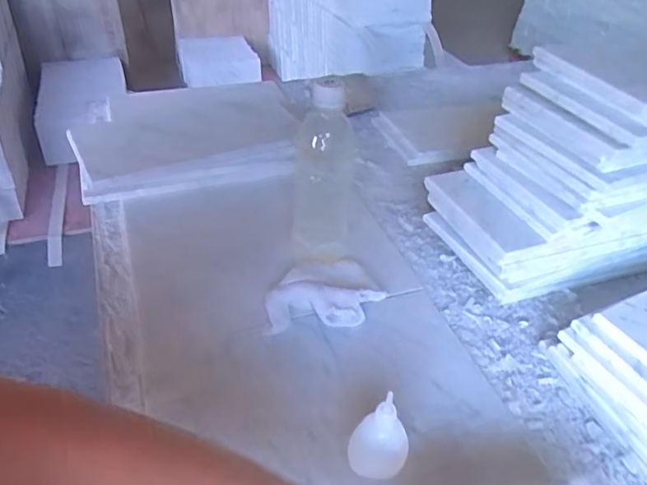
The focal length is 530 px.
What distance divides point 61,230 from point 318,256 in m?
1.315

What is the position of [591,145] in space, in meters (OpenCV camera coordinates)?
(0.252, -0.092, 0.501)

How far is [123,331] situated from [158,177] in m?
0.243

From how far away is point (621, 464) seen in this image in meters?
0.457

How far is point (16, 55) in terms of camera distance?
2.168 meters

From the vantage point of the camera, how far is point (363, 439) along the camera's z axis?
396mm

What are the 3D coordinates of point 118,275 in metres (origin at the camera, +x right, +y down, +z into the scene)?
(-0.233, 0.038, 0.605)

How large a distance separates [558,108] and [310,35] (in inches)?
69.42

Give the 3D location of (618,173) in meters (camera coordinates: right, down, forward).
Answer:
(0.279, -0.066, 0.505)

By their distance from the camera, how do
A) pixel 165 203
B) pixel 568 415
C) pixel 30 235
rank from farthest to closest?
pixel 30 235 > pixel 165 203 > pixel 568 415

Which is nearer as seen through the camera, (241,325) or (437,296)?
(241,325)

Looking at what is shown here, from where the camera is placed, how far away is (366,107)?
3.220ft

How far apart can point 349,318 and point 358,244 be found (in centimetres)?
12.5

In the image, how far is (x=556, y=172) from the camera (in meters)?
0.554

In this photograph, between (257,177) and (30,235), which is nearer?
(257,177)

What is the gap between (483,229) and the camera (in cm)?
57.4

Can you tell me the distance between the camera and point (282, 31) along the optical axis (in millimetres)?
2287

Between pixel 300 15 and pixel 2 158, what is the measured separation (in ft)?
3.992

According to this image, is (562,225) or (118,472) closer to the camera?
(118,472)

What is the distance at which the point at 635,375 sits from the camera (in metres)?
0.462

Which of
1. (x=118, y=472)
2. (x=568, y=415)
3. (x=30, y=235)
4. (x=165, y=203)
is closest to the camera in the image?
(x=118, y=472)

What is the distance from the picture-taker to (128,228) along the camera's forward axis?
2.223 ft

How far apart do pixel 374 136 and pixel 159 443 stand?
0.713 m
